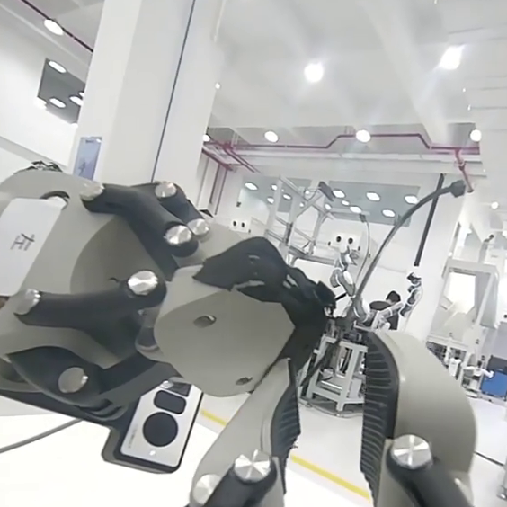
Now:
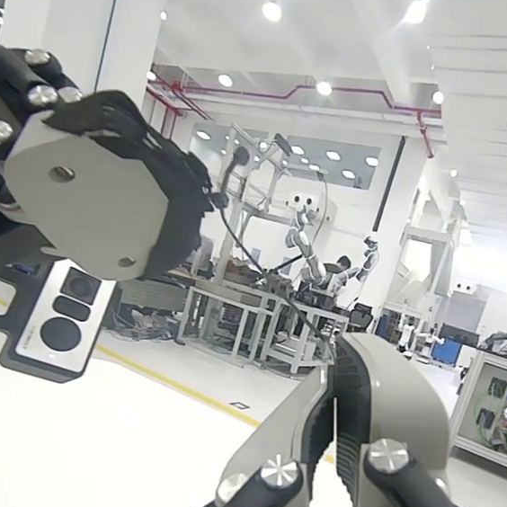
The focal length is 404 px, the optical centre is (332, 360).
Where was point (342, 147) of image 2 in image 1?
[382, 188]
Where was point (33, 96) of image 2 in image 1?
[171, 238]
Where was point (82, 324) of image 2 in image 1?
[179, 417]
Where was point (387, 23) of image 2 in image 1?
[423, 72]
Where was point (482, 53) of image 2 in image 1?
out of view
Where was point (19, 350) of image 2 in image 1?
[124, 449]
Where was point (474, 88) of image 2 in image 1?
out of view
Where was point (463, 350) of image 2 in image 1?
out of view
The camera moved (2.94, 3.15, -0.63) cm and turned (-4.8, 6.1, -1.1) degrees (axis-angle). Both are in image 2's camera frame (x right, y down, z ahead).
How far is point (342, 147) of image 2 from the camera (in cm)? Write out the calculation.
In image 1: (382, 188)
Lens distortion: small
Corrected for the turn = (382, 188) rotated by (4.8, -6.1, 1.1) degrees = (344, 149)
Shift in x = 344 - 342 = 2 px, too small to triangulate
Depth by eye ~ 675.5 cm
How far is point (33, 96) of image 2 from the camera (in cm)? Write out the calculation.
In image 1: (171, 238)
Lens distortion: small
Corrected for the turn = (171, 238) rotated by (4.8, -6.1, 1.1) degrees = (116, 189)
Shift in y = 189 - 96 = 93 px
Pixels from centre = 189 - 360 = -171 px
Depth = (focal length * move down - pixels from centre * move ahead) / shift = (404 * 3.15 - (-171) * (-0.63)) / 93 = (1272.6 - 107.73) / 93 = 1164.87 / 93 = 12.5 cm
